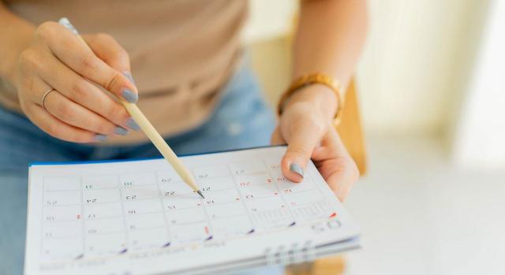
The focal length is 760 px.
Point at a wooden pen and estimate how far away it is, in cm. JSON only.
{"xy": [148, 129], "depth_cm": 57.8}
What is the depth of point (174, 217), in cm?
56.4
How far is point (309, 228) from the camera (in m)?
0.550
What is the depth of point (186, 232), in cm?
54.8
